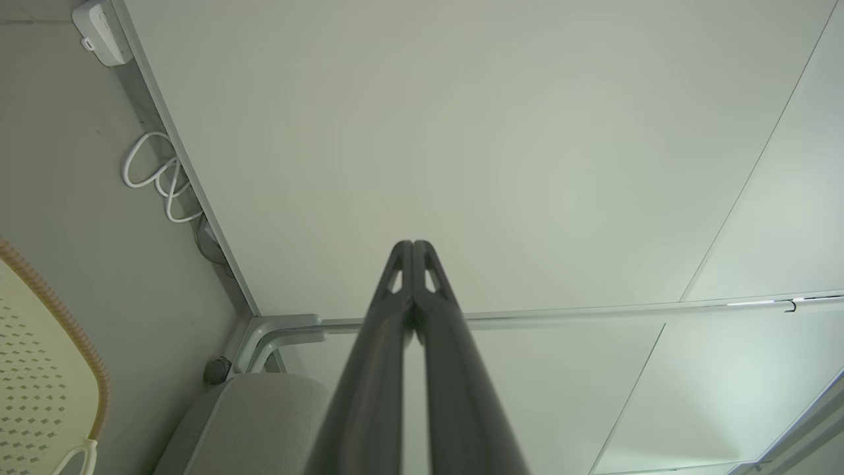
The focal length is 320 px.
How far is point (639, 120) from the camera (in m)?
0.602
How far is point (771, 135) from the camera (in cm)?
61.4
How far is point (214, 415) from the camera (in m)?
0.592
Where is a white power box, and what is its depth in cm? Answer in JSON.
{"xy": [97, 31], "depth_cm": 48.9}
